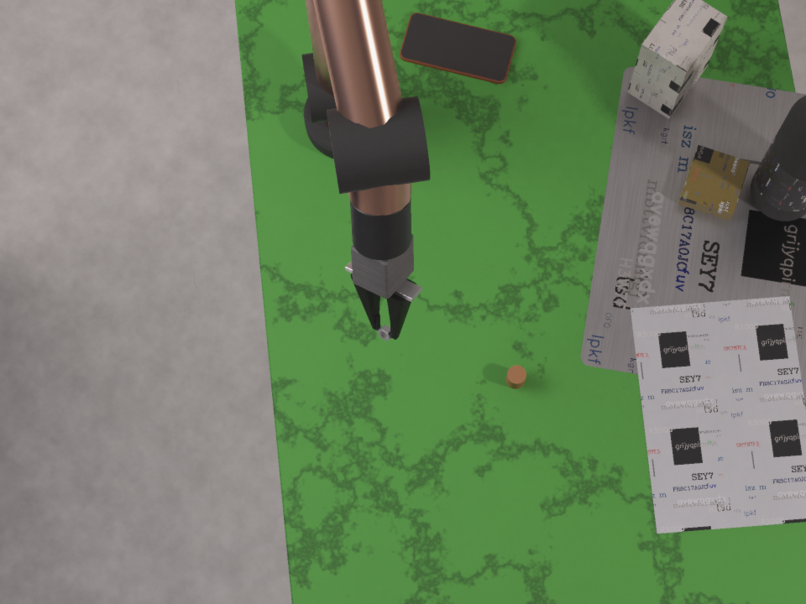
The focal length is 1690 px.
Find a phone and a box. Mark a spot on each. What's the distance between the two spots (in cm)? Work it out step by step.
Phone: at (457, 48), depth ≈ 231.3 cm
Box: at (714, 183), depth ≈ 223.6 cm
Difference in the image plane ≈ 38.6 cm
Depth difference = 231.3 - 223.6 = 7.7 cm
Straight-line distance = √(difference in the image plane² + depth difference²) = √(38.6² + 7.7²) = 39.4 cm
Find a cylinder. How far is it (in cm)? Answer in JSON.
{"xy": [515, 377], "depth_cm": 216.5}
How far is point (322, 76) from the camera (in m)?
2.08
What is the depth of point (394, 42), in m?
2.33
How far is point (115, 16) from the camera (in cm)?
325.9
